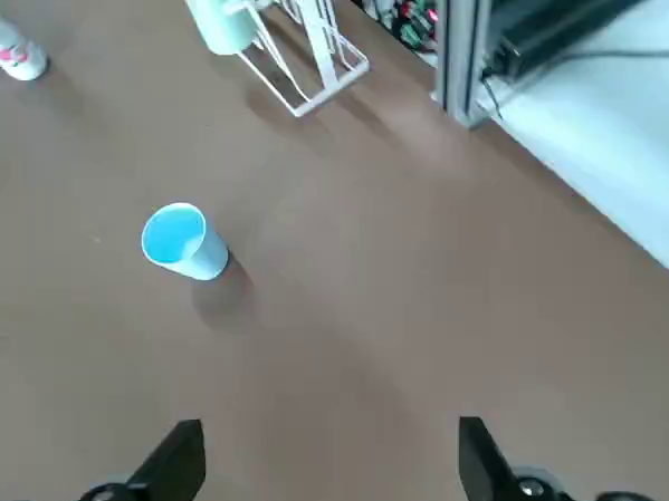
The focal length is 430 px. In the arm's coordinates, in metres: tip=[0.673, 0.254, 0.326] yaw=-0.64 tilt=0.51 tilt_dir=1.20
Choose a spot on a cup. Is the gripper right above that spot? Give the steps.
Cup: at (184, 241)
Where the gripper would land: (398, 432)
Offset right in the picture ~ -0.251 m
Offset up in the picture ~ 0.223 m
Picture right, in the arm's axes = (cos(yaw), sin(yaw)) = (cos(-0.64), sin(-0.64)) = (0.802, -0.597)
Picture up, in the arm's axes = (-sin(yaw), cos(yaw)) = (0.597, 0.802)
Move = offset right * picture right + offset up * picture up = -0.251 * (0.802, -0.597) + 0.223 * (0.597, 0.802) = (-0.068, 0.329) m
New position = tip + move = (0.673, 0.254) + (-0.068, 0.329) = (0.605, 0.583) m
Distance to move = sqrt((-0.068)**2 + 0.329**2) = 0.336 m
Lined up (within 0.02 m)? 0.336 >= 0.02, so no
